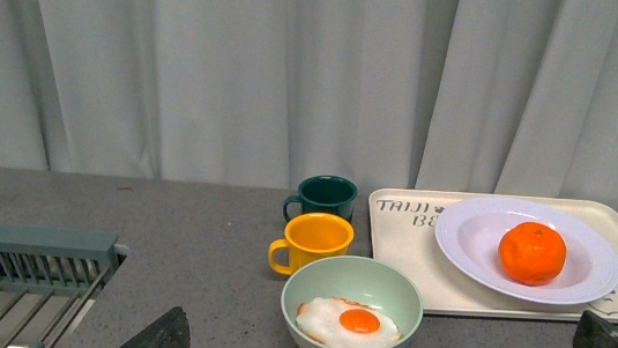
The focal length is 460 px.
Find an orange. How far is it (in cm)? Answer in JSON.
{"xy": [533, 253], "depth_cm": 52.4}
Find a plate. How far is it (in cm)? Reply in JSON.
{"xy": [579, 281], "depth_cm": 56.1}
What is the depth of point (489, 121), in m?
0.658
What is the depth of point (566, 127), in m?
0.641
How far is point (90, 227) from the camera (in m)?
0.624
